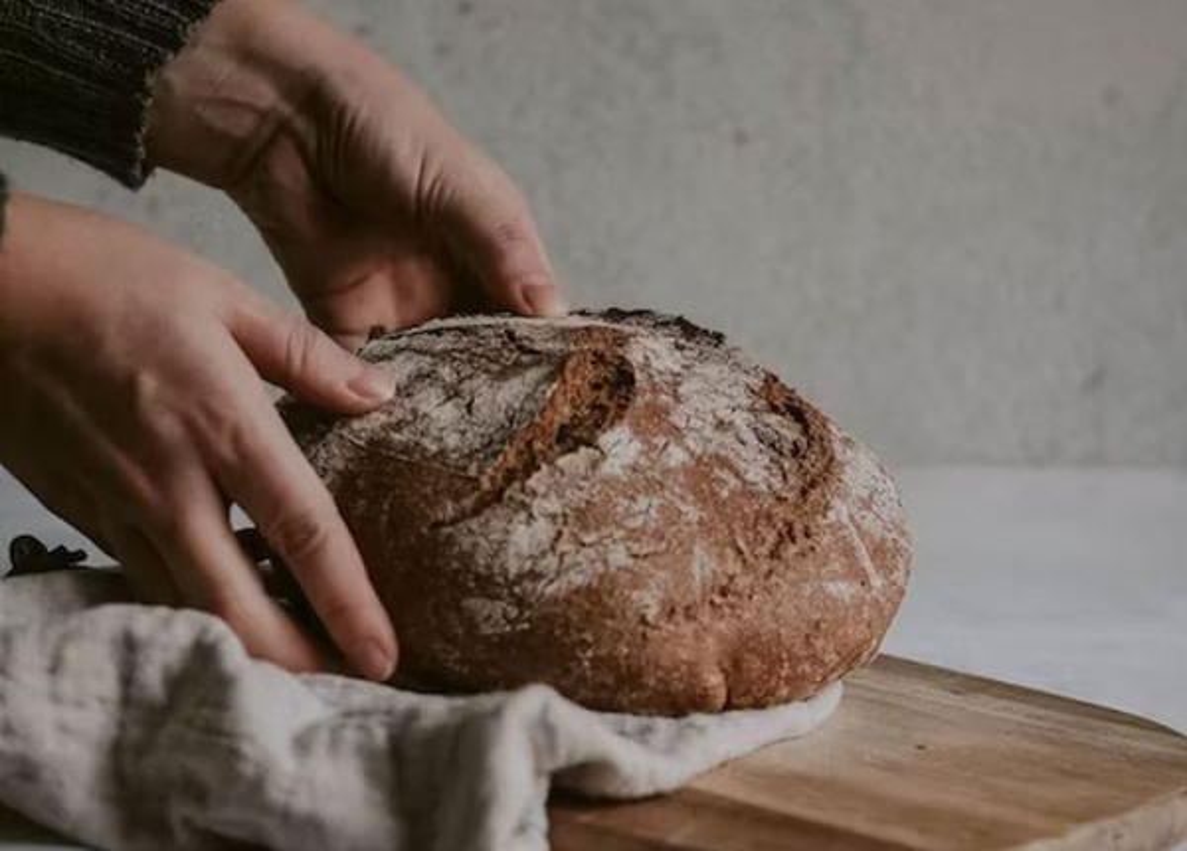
Which is closest to the camera between the rustic bread loaf @ (610, 513) and the spot at (430, 216)? Tell me briefly.
The rustic bread loaf @ (610, 513) is nearer the lens.
Quick one: depth of the spot at (681, 598)? Tell me briefly.
Estimated at 1.047 m.
Distance of the spot at (22, 709) from the lens? Tell me briefly.
About 0.982 m.
Compute the depth of the spot at (127, 355) in camera coordinates. Tell me briefly.
The spot at (127, 355) sits about 1.026 m away.
